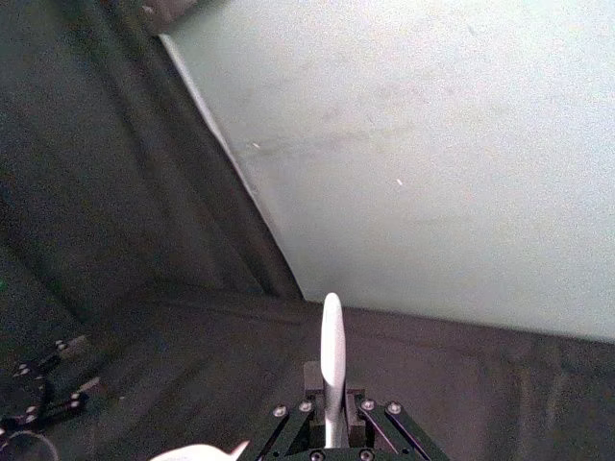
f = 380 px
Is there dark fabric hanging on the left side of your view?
Yes, dark fabric hangs on the left side.
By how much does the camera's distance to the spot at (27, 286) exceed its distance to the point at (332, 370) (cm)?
about 63.1 cm
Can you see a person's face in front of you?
No, there is no face in view.
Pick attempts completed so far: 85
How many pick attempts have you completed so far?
85 pick attempts
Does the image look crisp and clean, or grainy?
Grainy and somewhat soft.
